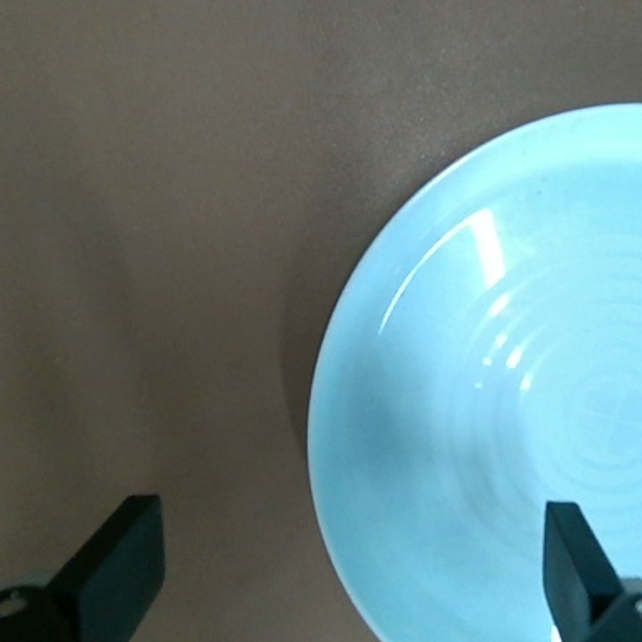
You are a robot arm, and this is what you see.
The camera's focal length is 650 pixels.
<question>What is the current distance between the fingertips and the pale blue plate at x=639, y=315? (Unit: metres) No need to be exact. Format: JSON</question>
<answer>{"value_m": 0.10}</answer>
